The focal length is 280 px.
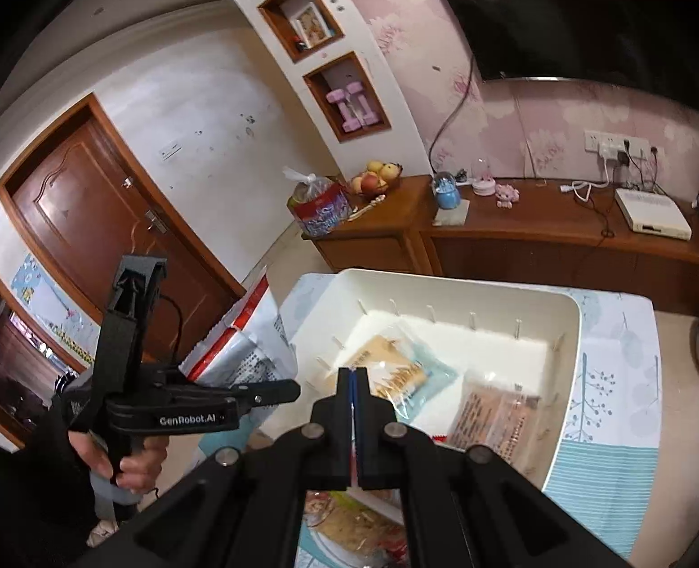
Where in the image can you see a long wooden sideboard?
(551,231)

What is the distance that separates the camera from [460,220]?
3.172 feet

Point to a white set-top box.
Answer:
[653, 214]

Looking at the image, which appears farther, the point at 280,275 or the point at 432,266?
the point at 280,275

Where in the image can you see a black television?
(596, 34)

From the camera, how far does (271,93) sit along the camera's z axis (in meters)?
2.045

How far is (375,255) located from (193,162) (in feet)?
5.172

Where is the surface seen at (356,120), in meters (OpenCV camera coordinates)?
(0.030, -0.762, 1.121)

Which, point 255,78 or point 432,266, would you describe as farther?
point 255,78

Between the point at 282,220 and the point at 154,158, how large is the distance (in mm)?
1248

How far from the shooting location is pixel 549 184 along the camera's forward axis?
2.882 ft

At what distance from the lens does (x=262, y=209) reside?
2181 millimetres

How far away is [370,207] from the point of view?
1068mm

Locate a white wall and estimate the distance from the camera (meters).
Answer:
(192,106), 1.518 meters

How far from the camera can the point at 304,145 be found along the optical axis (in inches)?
96.44

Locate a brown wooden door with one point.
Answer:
[88,204]

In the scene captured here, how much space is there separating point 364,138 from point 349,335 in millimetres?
1029

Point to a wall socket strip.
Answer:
(619,144)

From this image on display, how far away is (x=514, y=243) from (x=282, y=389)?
36.64 inches

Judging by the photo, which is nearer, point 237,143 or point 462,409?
point 462,409

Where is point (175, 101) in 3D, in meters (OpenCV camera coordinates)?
(-1.283, -1.388, 1.398)

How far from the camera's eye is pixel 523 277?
36.21 inches

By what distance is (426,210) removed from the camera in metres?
1.035
